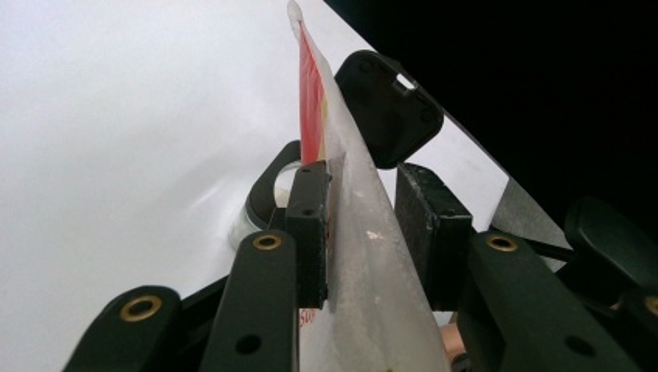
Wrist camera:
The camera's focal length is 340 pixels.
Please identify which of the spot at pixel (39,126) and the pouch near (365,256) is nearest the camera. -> The pouch near (365,256)
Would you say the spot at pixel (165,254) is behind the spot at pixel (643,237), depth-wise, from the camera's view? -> No
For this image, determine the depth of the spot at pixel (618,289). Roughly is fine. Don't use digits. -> Three hundred thirty-six millimetres
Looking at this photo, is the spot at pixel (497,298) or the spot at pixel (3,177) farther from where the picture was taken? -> The spot at pixel (3,177)
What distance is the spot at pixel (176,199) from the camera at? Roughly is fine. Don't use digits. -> Two hundred seventy-three millimetres
